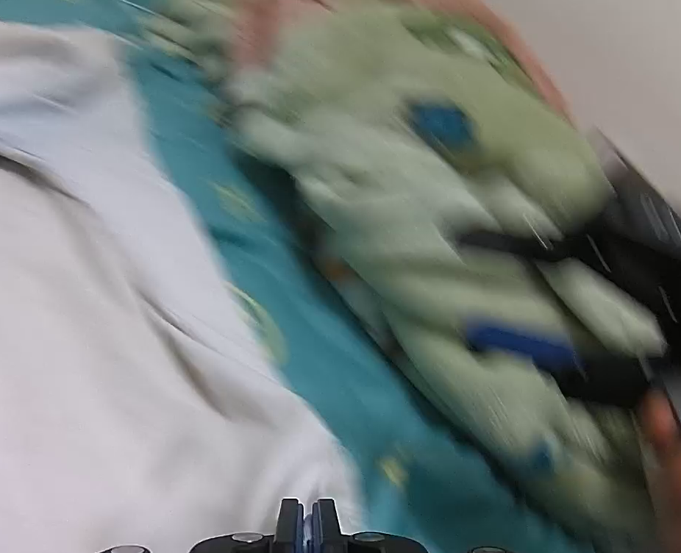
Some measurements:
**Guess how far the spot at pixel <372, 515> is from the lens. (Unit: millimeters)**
281 mm.

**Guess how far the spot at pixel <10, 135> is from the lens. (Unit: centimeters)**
31.4 cm.

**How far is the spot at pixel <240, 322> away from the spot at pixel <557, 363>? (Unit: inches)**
7.2 in.

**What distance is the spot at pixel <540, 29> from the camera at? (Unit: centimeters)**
91.8 cm.

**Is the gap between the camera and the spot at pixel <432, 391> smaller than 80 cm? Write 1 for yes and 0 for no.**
1

